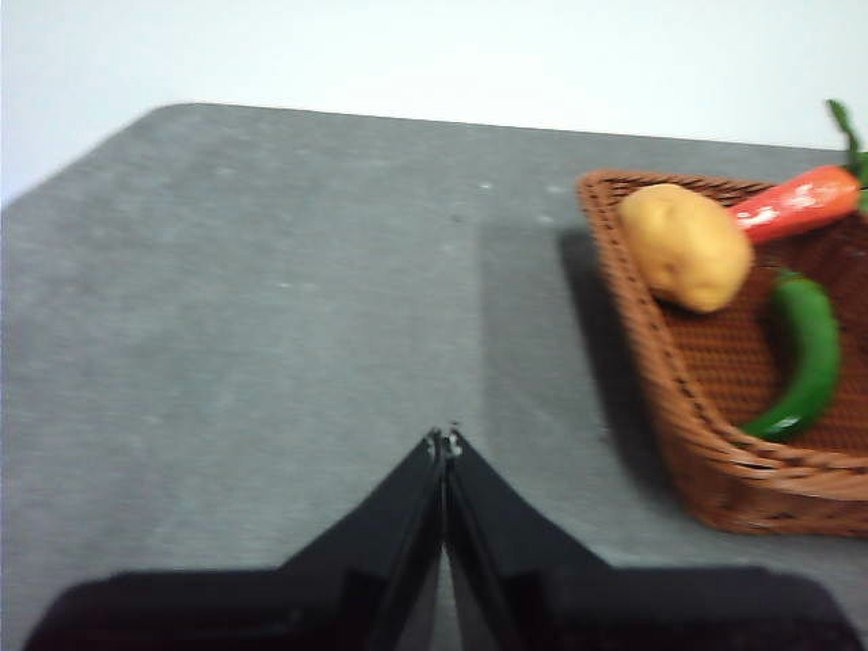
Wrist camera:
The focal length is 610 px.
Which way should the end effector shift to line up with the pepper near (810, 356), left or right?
right
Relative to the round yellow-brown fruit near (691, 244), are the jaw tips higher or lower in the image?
lower
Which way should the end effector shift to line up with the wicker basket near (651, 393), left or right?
right
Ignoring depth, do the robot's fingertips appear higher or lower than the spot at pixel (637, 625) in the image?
higher
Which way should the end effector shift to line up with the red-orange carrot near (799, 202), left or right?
right
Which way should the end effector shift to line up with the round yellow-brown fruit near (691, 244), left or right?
right
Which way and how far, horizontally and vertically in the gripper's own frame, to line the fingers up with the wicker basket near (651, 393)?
right 85 mm, down 42 mm
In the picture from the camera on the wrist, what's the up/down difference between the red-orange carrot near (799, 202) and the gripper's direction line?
up 5 mm
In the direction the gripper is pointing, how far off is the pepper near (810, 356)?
177 mm
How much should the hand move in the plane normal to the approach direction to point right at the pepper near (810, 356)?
right 187 mm, down 54 mm
